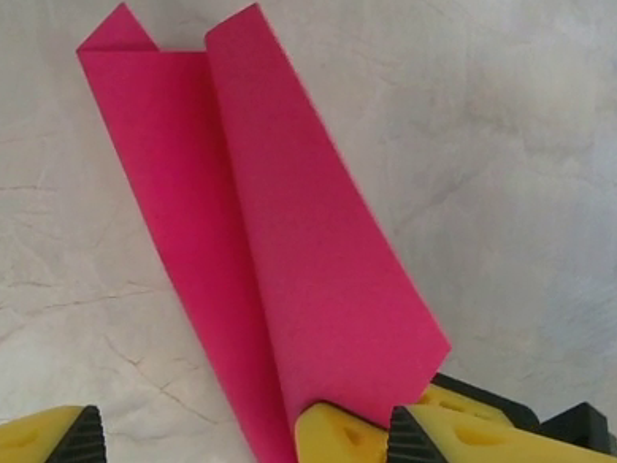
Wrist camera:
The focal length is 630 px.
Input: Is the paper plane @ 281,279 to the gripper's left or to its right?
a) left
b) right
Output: b
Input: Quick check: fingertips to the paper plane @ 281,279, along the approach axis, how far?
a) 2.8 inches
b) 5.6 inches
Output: a
